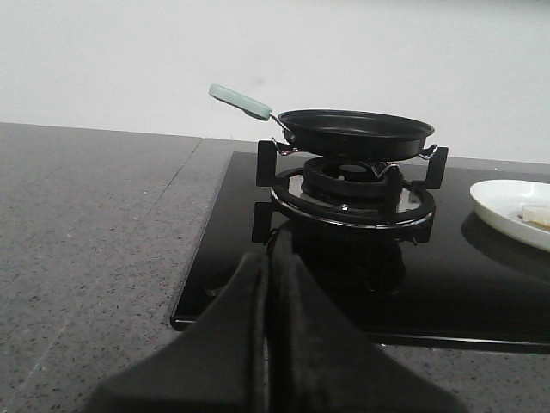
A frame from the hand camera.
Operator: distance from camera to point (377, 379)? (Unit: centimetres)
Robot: It's roughly 6.3 cm from the lens.
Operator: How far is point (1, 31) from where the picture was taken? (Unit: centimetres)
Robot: Close to 67.6 cm.
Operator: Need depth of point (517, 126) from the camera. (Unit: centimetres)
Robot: It's roughly 73.5 cm from the lens.
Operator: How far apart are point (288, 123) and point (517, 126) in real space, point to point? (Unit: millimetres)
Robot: Straight line: 505 mm.
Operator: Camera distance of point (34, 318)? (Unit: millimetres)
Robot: 251 mm or so.
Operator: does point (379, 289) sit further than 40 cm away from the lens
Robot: no
